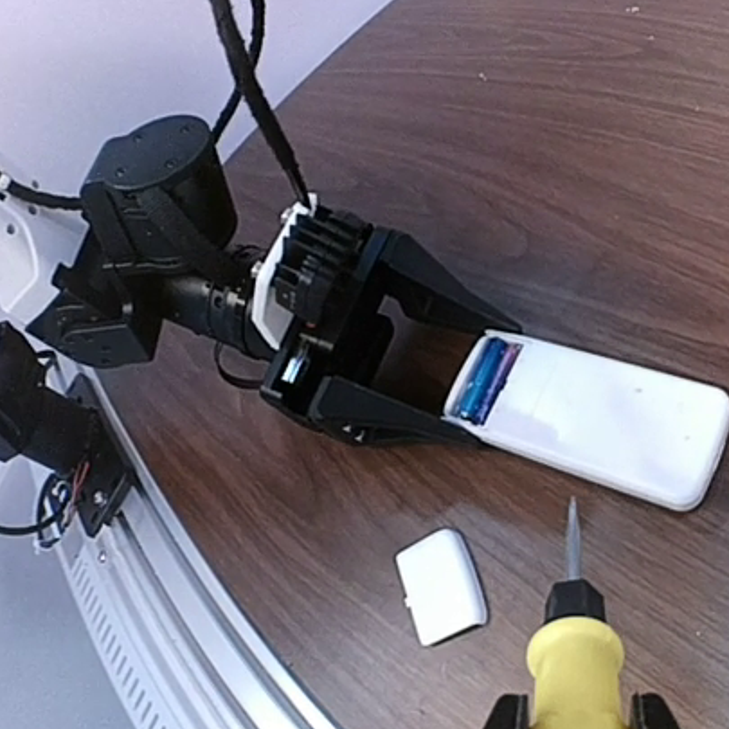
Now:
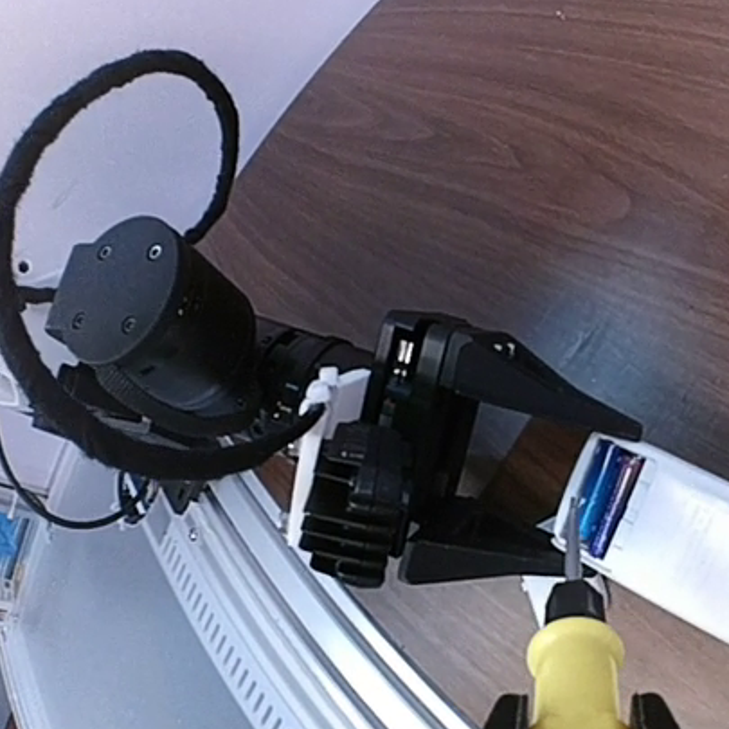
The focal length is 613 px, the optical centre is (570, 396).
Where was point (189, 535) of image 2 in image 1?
[99, 557]
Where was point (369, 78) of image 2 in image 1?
[305, 132]
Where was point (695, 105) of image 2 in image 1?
[595, 155]
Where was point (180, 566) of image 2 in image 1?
[89, 588]
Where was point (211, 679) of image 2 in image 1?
[110, 701]
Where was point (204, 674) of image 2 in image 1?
[101, 696]
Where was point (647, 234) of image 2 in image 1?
[539, 271]
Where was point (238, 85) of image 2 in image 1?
hidden
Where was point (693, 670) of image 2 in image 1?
hidden
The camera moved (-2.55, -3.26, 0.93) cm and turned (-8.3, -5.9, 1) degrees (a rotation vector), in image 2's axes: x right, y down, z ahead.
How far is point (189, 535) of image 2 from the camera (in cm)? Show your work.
Match in image 1: (99, 557)
Lens distortion: too large to triangulate
Estimated depth ≈ 39.2 cm
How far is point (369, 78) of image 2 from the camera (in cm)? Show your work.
Match in image 1: (305, 132)
Lens distortion: too large to triangulate
Estimated depth ≈ 49.1 cm
